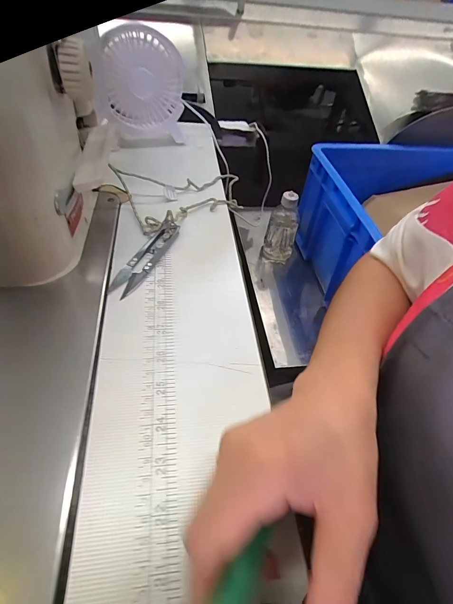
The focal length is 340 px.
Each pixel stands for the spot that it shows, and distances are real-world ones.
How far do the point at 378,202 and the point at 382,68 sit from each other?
45.1cm

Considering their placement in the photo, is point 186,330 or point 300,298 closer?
point 186,330

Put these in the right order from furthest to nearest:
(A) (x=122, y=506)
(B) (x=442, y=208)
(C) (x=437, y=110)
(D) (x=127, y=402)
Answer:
(C) (x=437, y=110) > (B) (x=442, y=208) > (D) (x=127, y=402) > (A) (x=122, y=506)

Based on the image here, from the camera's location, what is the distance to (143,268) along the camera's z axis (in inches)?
12.09

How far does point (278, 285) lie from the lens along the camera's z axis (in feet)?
2.269

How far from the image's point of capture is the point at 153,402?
0.756ft

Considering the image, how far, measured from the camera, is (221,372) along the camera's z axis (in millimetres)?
252

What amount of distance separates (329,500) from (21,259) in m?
0.277

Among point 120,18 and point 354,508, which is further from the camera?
point 120,18

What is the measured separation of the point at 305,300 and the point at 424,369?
0.484m

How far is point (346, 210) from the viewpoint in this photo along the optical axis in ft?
1.898

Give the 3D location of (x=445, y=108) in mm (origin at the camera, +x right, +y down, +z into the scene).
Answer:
(436, -386, 682)

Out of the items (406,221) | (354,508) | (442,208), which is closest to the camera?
(354,508)

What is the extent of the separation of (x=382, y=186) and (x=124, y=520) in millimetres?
832

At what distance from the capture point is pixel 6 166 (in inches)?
9.24

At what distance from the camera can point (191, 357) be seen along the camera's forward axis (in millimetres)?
258

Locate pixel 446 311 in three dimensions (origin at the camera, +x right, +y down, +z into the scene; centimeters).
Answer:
(11.7, 0.5, 18.2)

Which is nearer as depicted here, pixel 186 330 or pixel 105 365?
pixel 105 365

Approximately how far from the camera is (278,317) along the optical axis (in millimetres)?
629

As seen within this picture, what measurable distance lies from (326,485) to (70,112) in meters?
0.336

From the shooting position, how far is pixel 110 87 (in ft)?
1.347

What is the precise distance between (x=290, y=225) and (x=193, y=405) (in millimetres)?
539

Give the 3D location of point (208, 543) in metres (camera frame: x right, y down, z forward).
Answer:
(-0.007, 0.093, 0.132)
